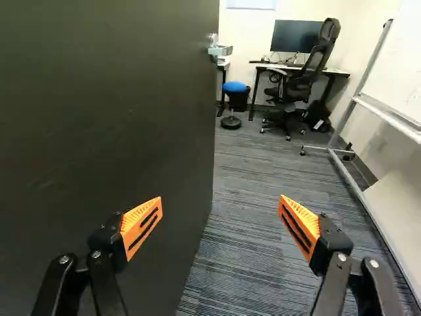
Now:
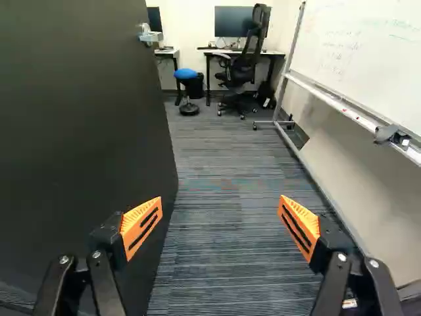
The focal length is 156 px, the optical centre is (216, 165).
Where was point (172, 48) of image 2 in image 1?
[224, 60]
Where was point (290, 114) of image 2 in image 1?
[349, 143]
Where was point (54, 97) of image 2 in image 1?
[79, 146]
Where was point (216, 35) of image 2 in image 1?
[271, 49]
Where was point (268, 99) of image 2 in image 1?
[321, 121]
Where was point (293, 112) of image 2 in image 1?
[353, 141]
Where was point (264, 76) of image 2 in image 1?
[319, 95]
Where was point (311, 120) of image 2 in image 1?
[381, 155]
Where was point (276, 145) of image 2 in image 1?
[329, 179]
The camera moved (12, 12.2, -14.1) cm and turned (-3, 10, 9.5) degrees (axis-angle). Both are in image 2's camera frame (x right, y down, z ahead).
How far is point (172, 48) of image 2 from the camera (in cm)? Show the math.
Same point in image 1: (224, 60)
Lens distortion: small
With the camera's turn undone = (224, 60) rotated by (3, -10, -9.5) degrees = (177, 48)
Shift in x = 177 - 172 = 5 px, too small to triangulate
Depth by eye ~ 262.5 cm
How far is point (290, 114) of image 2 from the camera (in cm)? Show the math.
Same point in image 1: (349, 143)
Lens distortion: small
With the camera's turn undone = (349, 143) rotated by (3, -10, -9.5) degrees = (304, 120)
Shift in x = 304 - 290 = 14 px
Pixels from centre = 304 - 216 = 88 px
Depth = (focal length * move right - pixels from centre * move ahead) / shift = (156 * 12 - 88 * (-14.1)) / 14 = (1872 - (-1240.8)) / 14 = 3112.8 / 14 = 222.3 cm
